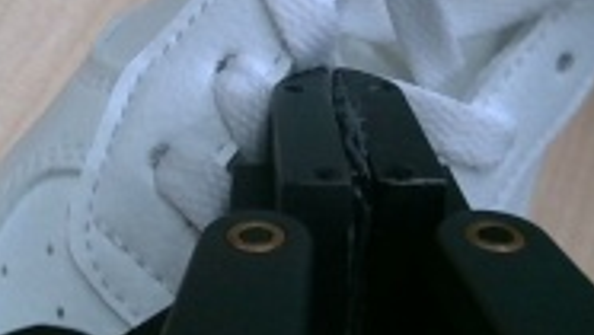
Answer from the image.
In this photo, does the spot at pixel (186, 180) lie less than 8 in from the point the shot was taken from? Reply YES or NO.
YES.

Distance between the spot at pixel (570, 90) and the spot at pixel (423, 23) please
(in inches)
1.2 in.

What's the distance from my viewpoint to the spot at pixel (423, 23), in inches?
4.9 in.

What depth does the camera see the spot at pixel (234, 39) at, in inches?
3.8 in.

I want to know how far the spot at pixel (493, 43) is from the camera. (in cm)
12.7 cm.

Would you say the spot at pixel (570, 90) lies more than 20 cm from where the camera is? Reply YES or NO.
NO.

